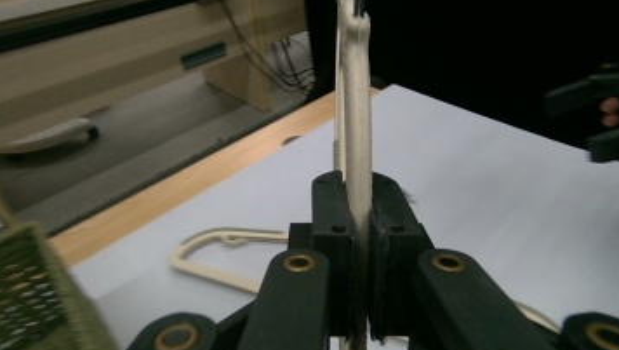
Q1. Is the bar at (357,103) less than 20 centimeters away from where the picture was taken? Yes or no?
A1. yes

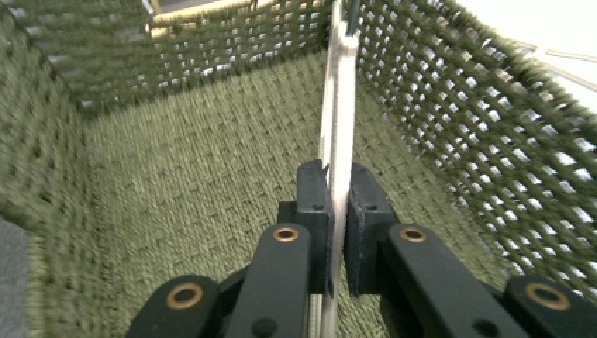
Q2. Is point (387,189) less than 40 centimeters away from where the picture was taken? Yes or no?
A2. yes

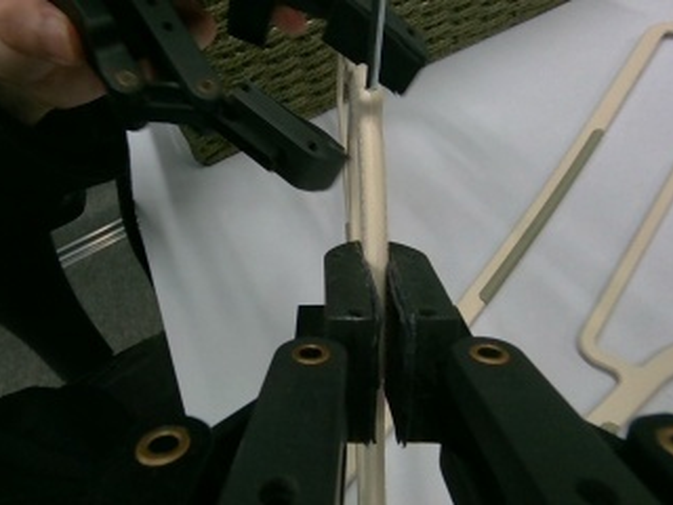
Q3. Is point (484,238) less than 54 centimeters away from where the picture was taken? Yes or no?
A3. yes

